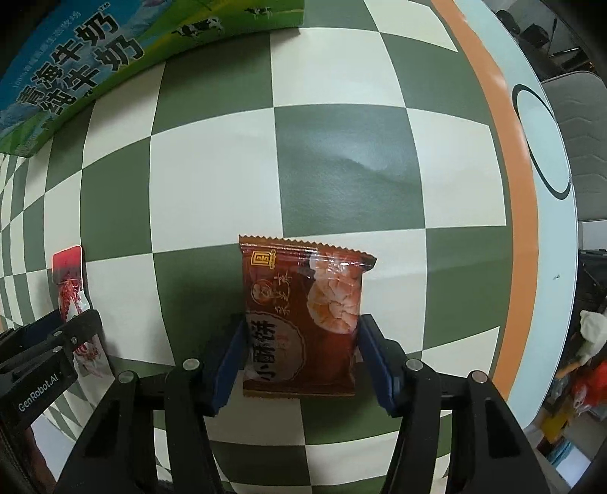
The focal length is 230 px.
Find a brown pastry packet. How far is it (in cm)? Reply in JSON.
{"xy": [303, 273], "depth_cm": 10.7}
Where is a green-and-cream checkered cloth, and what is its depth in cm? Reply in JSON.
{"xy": [341, 171], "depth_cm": 11.3}
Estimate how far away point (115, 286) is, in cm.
12.1
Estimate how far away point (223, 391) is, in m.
0.07
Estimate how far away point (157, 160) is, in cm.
11.2
